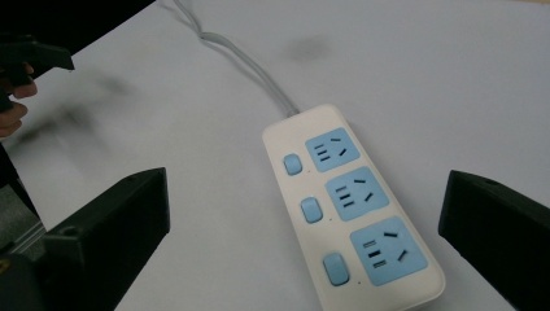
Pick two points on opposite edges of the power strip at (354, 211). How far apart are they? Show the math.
True span ≈ 6.8 cm
Edges: (296, 233), (393, 197)
Span in pixels = sqrt((393 - 296)^2 + (233 - 197)^2) = 103 px
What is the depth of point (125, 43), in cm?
50.3
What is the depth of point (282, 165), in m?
0.224
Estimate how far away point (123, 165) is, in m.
0.316
